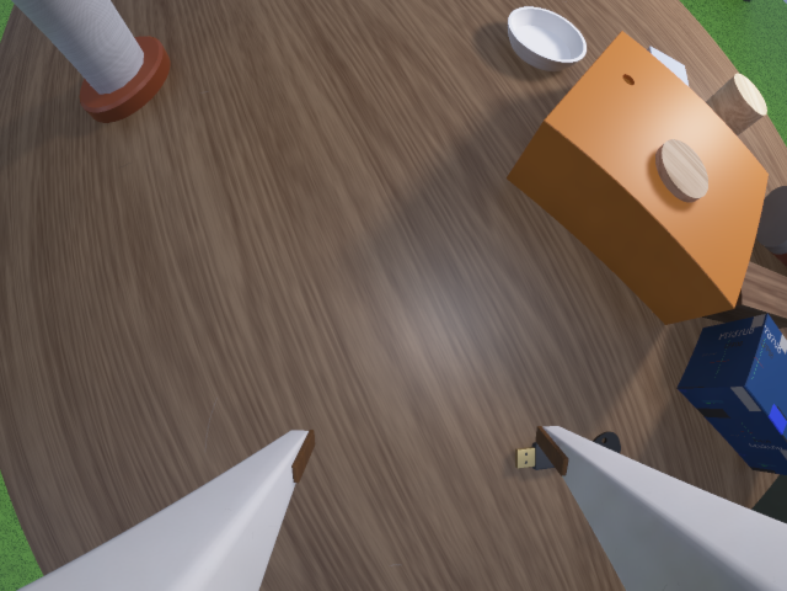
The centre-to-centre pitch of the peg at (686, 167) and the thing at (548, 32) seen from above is 168 millimetres.
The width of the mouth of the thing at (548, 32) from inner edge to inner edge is 68 millimetres.
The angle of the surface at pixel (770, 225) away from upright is 0°.
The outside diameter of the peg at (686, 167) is 40 millimetres.
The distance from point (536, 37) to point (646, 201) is 209 millimetres.
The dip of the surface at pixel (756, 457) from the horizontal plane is 90°.
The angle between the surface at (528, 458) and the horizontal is 0°.
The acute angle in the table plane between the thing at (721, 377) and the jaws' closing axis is 39°.
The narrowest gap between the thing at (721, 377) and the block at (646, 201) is 35 millimetres.
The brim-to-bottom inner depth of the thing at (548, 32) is 17 millimetres.
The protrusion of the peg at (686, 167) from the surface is 7 millimetres.
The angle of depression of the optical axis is 78°.
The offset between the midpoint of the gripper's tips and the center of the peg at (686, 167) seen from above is 215 millimetres.
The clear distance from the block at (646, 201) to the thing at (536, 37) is 15 millimetres.
